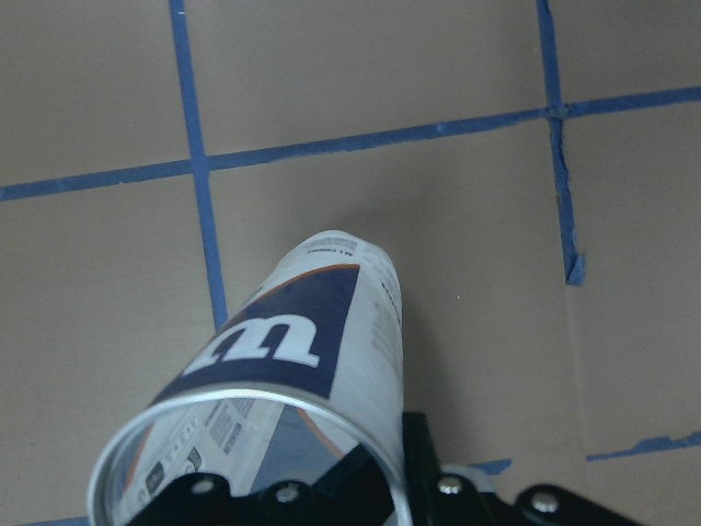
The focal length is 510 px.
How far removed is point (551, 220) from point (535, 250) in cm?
2.3

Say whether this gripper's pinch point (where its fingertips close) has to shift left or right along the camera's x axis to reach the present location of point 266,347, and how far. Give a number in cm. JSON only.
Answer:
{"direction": "left", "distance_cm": 3.8}

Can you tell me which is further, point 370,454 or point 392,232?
point 392,232

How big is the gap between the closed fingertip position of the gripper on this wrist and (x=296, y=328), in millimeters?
48

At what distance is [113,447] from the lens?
0.469 feet

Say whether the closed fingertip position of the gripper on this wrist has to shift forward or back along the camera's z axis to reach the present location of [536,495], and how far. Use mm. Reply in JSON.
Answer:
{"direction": "back", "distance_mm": 54}

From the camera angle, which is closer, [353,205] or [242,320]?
[242,320]

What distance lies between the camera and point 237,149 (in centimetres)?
34.7

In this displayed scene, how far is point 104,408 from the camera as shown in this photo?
35.7 centimetres

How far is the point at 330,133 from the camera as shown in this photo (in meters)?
0.346

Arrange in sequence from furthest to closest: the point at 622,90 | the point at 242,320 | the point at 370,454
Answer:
the point at 622,90
the point at 242,320
the point at 370,454

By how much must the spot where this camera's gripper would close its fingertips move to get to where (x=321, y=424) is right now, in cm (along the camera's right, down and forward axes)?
(-2.5, 0.4, 3.4)

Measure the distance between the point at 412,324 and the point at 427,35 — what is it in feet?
0.647

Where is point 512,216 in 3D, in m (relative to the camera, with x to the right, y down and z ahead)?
(0.108, -0.031, 0.348)

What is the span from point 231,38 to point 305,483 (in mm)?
314

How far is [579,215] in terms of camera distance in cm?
34.7

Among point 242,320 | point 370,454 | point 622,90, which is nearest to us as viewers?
point 370,454

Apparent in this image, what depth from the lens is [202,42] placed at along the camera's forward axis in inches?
13.55

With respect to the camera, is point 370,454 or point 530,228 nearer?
point 370,454

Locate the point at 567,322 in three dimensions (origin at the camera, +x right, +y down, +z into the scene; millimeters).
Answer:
(147, 42, 351)

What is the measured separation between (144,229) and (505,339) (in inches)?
10.30

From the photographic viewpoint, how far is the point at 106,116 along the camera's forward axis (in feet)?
1.137

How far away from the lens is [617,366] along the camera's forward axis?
0.352 meters

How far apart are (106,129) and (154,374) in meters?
0.172

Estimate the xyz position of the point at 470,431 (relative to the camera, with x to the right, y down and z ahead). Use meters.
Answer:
(0.081, 0.119, 0.355)

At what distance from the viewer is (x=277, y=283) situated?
0.680 feet
